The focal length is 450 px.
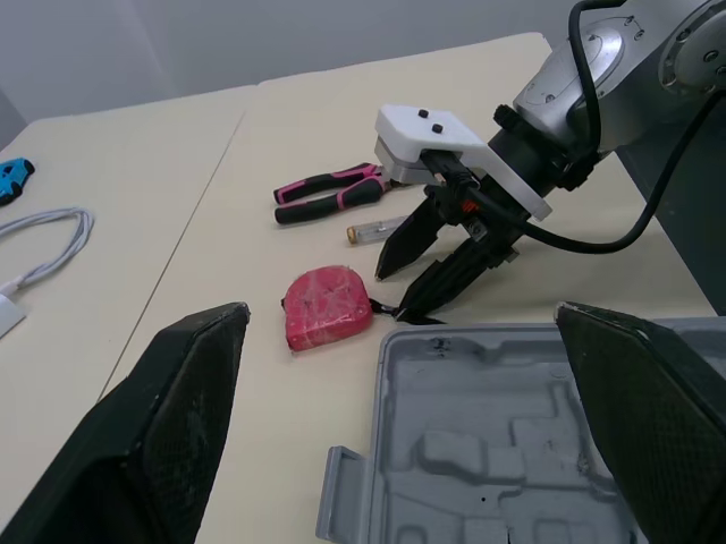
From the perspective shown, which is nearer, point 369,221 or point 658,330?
point 658,330

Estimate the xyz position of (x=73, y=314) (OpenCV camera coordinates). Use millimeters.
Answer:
(-243, 33, 366)

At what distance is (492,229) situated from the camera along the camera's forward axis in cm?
25.3

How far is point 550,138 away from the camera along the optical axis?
23.4 centimetres

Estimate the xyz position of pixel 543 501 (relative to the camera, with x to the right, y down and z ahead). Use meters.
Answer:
(0.081, 0.104, 0.203)

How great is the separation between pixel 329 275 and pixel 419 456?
5.45 inches

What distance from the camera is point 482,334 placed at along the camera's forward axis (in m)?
0.253

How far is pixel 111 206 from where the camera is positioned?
476mm

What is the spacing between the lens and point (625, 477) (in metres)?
0.076

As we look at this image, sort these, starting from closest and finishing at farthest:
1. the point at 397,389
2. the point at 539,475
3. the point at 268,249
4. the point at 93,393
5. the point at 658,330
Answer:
the point at 658,330
the point at 539,475
the point at 397,389
the point at 93,393
the point at 268,249

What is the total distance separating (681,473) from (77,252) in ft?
1.597

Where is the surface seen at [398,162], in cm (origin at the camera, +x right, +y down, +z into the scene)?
(1.6, -5.6, 22.5)

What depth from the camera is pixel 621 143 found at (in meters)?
0.231

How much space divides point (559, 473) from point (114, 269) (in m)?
0.382

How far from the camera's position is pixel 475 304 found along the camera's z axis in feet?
0.964

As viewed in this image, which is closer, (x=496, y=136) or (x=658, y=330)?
(x=658, y=330)

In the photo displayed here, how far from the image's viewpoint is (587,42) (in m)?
0.219

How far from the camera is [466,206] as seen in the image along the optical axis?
0.242 metres

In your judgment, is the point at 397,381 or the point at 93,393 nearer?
the point at 397,381

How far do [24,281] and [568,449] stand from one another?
1.472 ft

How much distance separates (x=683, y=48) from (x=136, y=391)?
0.821ft

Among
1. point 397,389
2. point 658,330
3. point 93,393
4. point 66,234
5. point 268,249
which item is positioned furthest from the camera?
point 66,234

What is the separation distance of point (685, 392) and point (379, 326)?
238mm
